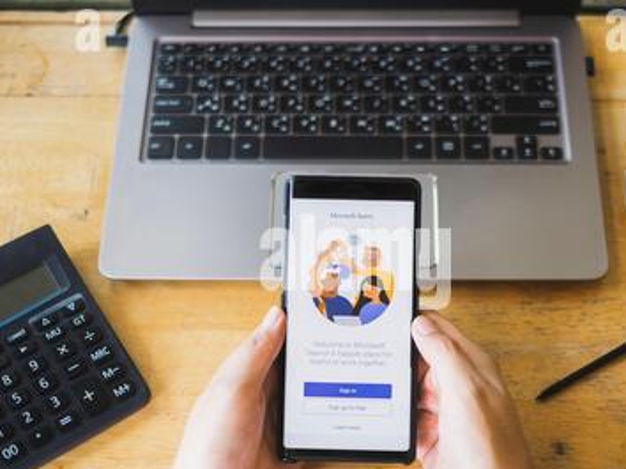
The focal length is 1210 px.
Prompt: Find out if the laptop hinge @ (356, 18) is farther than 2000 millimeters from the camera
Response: No.

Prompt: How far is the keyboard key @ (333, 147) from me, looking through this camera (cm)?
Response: 79.5 centimeters.

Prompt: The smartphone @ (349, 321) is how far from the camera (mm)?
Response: 732 millimeters.

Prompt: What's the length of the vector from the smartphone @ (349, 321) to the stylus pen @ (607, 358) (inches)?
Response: 6.4 inches.

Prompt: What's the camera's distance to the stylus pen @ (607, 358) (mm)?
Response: 755 millimeters.

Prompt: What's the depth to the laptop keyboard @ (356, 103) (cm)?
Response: 80.5 centimeters.

